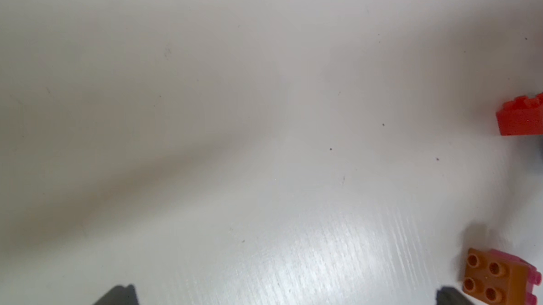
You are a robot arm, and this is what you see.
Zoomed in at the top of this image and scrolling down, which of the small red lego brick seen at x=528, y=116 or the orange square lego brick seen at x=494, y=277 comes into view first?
The small red lego brick.
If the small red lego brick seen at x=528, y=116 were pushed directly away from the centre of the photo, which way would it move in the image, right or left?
Right.
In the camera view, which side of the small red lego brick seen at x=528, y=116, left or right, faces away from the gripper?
Right.
